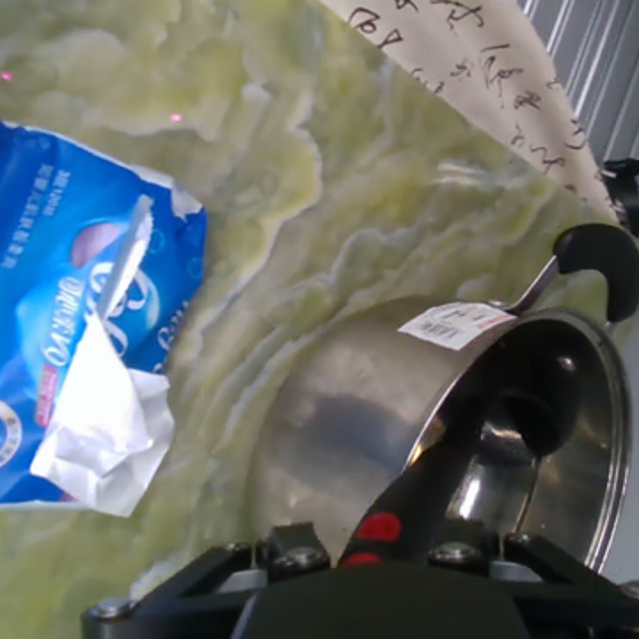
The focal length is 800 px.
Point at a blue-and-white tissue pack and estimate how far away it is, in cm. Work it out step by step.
Location: (23, 425)
Endpoints: (5, 506), (81, 145)
Size in pixels = √((81 - 5)² + (506 - 145)²) = 369 px
True size ≈ 14.2 cm
Distance from the camera = focal length × true size / size in pixels = 800 × 14.2 / 369 = 30.8 cm
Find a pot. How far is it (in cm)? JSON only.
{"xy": [355, 418], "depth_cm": 38.7}
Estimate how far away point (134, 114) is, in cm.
36.4
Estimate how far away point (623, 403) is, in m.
0.51
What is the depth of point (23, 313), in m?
0.31
